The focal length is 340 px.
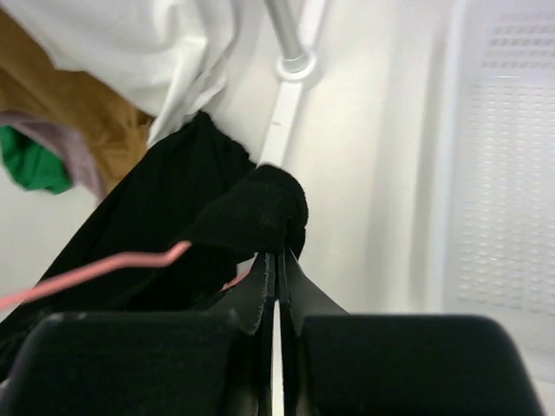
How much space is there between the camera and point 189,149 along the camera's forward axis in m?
0.422

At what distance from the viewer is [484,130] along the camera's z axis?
38.6 centimetres

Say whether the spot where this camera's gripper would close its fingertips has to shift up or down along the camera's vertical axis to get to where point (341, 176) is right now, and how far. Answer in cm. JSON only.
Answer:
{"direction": "up", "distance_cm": 6.2}

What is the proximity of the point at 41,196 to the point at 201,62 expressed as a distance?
1.052ft

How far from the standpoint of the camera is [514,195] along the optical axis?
36.1cm

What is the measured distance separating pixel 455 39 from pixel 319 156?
0.608 feet

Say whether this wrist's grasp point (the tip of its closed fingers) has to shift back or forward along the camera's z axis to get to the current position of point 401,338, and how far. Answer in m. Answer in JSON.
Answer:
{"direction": "back", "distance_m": 0.116}

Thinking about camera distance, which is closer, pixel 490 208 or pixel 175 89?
pixel 490 208

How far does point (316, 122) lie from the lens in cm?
44.1

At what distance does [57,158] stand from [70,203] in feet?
0.227

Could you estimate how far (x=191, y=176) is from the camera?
0.419 m

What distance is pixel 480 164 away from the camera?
0.377m

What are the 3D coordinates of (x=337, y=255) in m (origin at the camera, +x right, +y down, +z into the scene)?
(0.065, 0.050, 0.389)

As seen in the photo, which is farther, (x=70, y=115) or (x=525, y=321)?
(x=70, y=115)

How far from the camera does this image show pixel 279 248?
0.134 meters

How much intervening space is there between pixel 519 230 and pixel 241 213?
13.29 inches

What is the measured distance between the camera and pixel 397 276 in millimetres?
368

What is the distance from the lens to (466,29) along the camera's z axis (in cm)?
32.7

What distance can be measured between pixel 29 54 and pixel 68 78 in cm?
4.2

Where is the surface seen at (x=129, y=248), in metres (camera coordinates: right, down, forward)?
(-0.181, 0.044, 0.405)

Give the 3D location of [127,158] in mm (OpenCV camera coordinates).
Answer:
(-206, -72, 453)

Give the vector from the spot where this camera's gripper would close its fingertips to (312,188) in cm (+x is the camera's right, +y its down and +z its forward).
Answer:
(4.0, -4.8, 26.7)

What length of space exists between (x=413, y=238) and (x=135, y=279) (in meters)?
0.314

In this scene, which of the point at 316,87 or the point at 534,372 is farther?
the point at 316,87

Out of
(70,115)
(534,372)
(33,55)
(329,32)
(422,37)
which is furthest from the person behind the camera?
(329,32)

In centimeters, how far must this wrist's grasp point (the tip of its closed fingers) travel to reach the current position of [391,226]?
26.7

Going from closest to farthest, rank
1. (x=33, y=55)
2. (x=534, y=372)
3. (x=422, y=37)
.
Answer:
(x=534, y=372) < (x=33, y=55) < (x=422, y=37)
